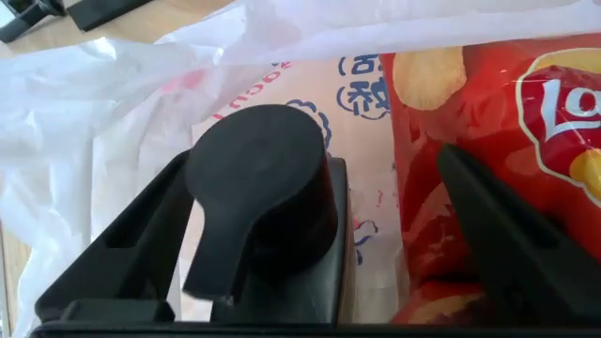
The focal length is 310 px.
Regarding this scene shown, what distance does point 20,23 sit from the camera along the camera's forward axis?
2.112ft

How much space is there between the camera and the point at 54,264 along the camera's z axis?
219 millimetres

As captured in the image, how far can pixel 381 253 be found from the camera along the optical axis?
0.560ft

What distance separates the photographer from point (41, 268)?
0.219m

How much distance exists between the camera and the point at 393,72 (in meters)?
0.119

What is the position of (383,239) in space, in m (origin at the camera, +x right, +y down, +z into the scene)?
(0.047, 0.042, 0.173)

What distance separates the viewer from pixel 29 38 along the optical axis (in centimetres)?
61.2

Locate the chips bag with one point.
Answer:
(507, 122)

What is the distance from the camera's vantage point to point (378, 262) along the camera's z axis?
0.556 feet

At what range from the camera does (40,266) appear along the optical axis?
0.724ft
